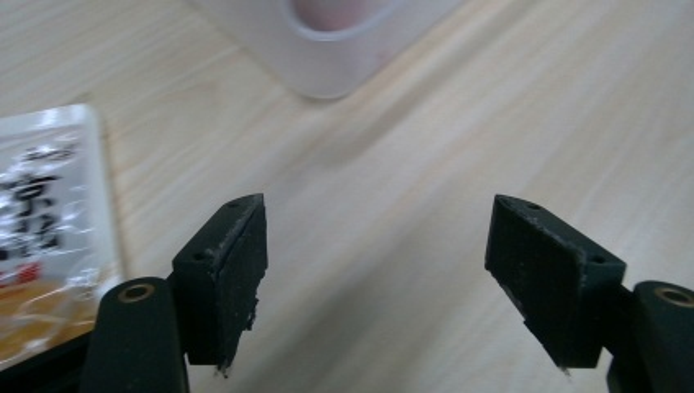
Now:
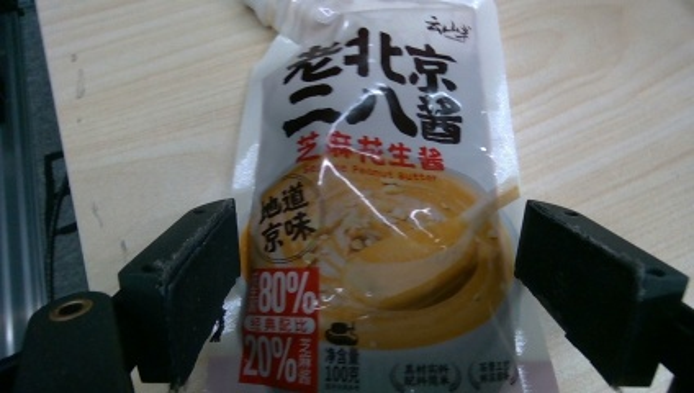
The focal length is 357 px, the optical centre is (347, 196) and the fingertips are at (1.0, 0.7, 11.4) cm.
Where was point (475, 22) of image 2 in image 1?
[84, 136]
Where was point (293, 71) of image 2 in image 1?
out of view
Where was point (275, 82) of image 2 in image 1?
out of view
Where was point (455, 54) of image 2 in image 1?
[59, 172]
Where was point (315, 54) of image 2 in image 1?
out of view
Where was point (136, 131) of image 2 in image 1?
out of view
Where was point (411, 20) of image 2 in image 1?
[11, 157]
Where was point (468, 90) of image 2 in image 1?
[71, 199]
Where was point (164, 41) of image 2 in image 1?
out of view
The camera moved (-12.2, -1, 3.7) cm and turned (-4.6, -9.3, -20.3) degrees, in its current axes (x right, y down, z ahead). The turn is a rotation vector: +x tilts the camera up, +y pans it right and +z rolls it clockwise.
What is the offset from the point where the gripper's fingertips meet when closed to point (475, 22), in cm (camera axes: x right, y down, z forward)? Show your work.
Same point in image 1: (84, 136)
Lens distortion: small
Without the rotation = (84, 136) rotated by (4.6, 9.3, 20.3) degrees = (196, 41)
Parallax in x = 196 - 475 = -279 px
Pixels from centre = 196 - 347 = -151 px
Depth = (focal length * move right - pixels from centre * move ahead) / parallax = (357 * (-12.2) - (-151) * 3.7) / (-279) = (-4355.4 - (-558.7)) / (-279) = -3796.7 / (-279) = 13.6 cm
Right of the camera = (x - centre x) * depth / focal length = (475 - 347) * 13.6 / 357 = 4.9 cm
Down from the camera = (y - centre y) * depth / focal length = (22 - 196) * 13.6 / 357 = -6.6 cm
From the fingertips = (right, down, depth) - fingertips = (4.9, -6.6, 13.6) - (1.0, 0.7, 11.4) = (3.9, -7.3, 2.2) cm
Between the fingers? no
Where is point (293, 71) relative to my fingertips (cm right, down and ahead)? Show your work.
Same point in image 1: out of view, so can't triangulate
Depth: about 12.0 cm
Right of the camera = (x - centre x) * depth / focal length = (293 - 347) * 12.0 / 357 = -1.8 cm
Down from the camera = (y - centre y) * depth / focal length = (71 - 196) * 12.0 / 357 = -4.2 cm
From the fingertips = (right, down, depth) - fingertips = (-1.8, -4.2, 12.0) - (1.0, 0.7, 11.4) = (-2.8, -4.9, 0.6) cm
Between the fingers? no
